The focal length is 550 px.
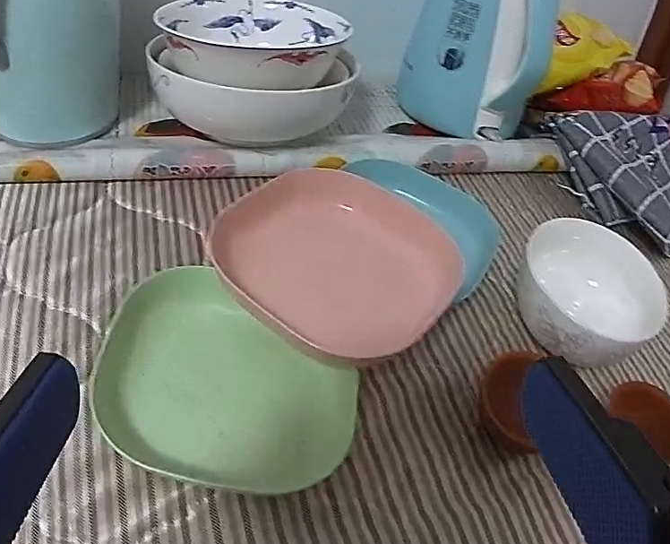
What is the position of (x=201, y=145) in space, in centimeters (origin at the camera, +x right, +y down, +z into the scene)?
(-11.2, -10.4, 44.1)

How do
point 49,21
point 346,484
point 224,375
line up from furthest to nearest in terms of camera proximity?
point 49,21
point 224,375
point 346,484

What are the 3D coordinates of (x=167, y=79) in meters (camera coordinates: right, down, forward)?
(-0.133, -0.151, 0.403)

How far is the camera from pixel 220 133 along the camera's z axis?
43.4 cm

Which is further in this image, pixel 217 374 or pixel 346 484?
pixel 217 374

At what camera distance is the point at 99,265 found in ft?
1.166

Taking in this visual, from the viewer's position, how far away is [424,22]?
52.3cm

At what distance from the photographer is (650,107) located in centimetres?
56.2

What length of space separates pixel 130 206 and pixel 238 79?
132 mm

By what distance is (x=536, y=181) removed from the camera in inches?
21.77

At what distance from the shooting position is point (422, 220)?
366mm

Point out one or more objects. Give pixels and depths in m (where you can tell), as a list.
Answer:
- blue plate (442, 210)
- blue kettle (476, 39): 0.491 m
- rolled sheet (247, 154): 0.440 m
- green plate (219, 383): 0.312 m
- pink plate (337, 271): 0.354 m
- teal thermos jug (44, 12): 0.343 m

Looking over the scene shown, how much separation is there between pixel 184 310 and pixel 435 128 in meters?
0.349

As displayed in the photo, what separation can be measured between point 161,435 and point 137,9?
425 mm

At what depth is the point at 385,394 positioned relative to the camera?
1.105ft

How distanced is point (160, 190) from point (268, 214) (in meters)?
0.117

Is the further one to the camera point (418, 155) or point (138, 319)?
point (418, 155)

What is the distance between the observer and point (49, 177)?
1.274 ft
